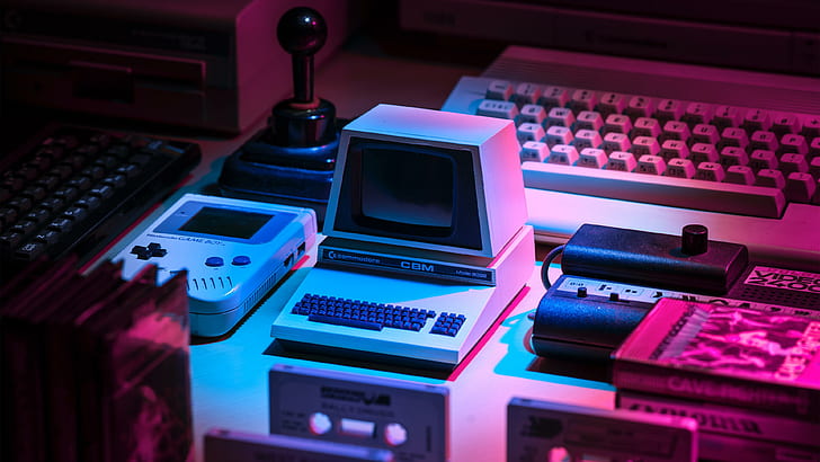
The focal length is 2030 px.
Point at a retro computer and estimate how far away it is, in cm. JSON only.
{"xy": [415, 240], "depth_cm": 127.1}
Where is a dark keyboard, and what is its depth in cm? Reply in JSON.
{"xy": [374, 314], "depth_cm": 123.6}
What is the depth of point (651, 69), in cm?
156.2
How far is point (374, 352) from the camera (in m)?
1.22
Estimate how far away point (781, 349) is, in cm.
109.7
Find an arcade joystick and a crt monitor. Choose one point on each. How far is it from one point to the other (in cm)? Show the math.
Arcade joystick: at (291, 131), depth ≈ 141.8 cm
Crt monitor: at (428, 181), depth ≈ 126.2 cm
Gap in the image plane ≈ 10.2 cm
Depth gap = 141.8 − 126.2 = 15.6 cm
Distance = √(gap in the image plane² + depth gap²) = √(10.2² + 15.6²) = 18.6 cm
